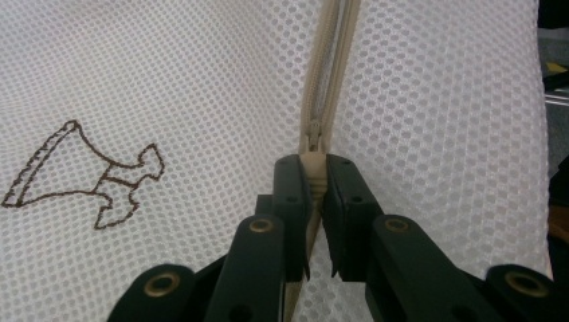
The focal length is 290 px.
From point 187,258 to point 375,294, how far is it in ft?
0.23

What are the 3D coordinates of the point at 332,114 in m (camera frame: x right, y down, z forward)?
(0.018, -0.018, 0.113)

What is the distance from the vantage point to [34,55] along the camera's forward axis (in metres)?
0.20

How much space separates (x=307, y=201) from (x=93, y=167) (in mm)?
128

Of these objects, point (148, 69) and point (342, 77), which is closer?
point (342, 77)

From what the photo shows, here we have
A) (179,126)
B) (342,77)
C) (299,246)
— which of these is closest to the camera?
(299,246)

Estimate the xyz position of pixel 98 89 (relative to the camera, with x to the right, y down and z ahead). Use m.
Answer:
(-0.116, -0.045, 0.181)

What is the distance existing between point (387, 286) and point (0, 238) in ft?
0.55

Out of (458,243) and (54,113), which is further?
(54,113)

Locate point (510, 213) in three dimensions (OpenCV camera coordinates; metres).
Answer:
(0.092, 0.022, 0.117)

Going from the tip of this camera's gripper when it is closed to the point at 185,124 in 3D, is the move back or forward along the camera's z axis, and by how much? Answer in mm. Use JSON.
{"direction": "forward", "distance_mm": 48}

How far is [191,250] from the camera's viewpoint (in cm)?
11.3

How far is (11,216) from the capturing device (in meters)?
0.14

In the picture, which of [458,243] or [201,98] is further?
[201,98]

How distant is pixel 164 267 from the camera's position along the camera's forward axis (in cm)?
6.3

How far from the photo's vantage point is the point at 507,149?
121 mm

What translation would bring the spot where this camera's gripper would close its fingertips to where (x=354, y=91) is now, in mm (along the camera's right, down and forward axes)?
(18, -35, 1)

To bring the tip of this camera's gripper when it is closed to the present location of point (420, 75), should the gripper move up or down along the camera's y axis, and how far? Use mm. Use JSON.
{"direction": "up", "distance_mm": 41}

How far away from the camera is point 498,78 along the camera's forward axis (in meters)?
0.11

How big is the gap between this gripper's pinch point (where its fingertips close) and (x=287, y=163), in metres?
0.02

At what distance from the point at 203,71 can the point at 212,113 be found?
1.17 inches

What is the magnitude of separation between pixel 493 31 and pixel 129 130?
0.18 metres

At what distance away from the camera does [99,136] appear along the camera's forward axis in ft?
0.53

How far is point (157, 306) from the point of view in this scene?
0.171ft

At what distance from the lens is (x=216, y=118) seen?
0.16 metres

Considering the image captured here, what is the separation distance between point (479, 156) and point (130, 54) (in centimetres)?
20.3

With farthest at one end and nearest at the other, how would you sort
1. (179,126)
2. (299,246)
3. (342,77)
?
(179,126), (342,77), (299,246)
